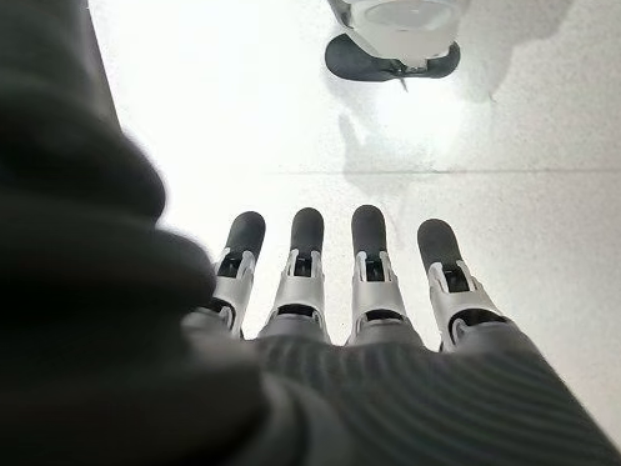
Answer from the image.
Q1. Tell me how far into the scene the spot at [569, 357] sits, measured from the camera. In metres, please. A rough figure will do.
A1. 0.64 m or so.

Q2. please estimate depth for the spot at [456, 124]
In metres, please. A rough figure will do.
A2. 0.53 m, roughly.

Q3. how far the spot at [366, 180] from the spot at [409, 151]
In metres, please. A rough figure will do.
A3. About 0.08 m apart.

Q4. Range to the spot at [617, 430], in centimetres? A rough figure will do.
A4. Approximately 68 cm.

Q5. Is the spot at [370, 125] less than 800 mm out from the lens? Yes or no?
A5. Yes.

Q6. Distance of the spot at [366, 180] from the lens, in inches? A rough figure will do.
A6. Around 23 in.

